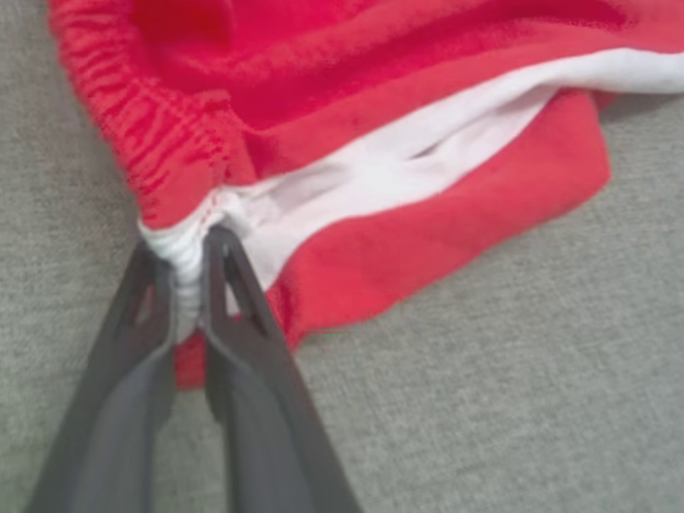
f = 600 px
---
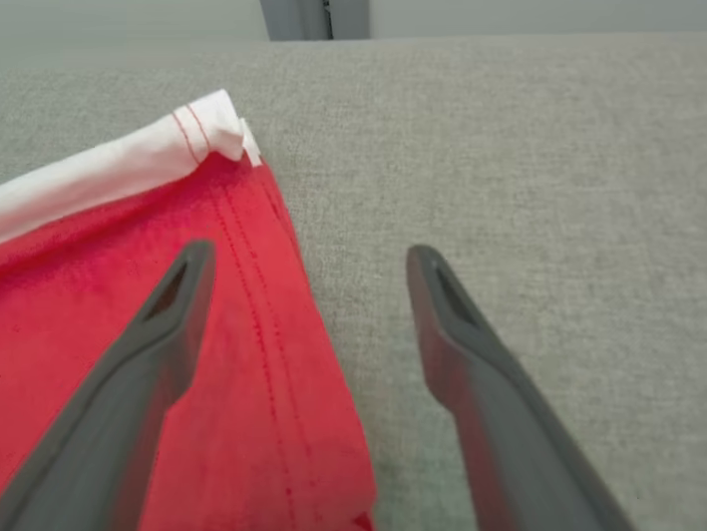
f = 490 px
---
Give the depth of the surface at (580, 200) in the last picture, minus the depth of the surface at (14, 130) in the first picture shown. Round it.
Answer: 5 cm.
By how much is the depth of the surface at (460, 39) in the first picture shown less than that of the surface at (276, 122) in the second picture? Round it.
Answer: 4 cm.
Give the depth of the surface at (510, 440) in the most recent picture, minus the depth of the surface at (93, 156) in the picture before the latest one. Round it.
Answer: -5 cm.
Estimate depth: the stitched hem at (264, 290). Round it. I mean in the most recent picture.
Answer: 14 cm.
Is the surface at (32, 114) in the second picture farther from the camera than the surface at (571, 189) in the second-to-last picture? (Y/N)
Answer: Y.
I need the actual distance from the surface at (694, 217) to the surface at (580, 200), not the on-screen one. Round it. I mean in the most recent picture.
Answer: 3 cm.
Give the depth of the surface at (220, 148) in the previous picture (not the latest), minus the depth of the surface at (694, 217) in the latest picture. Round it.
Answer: -5 cm.
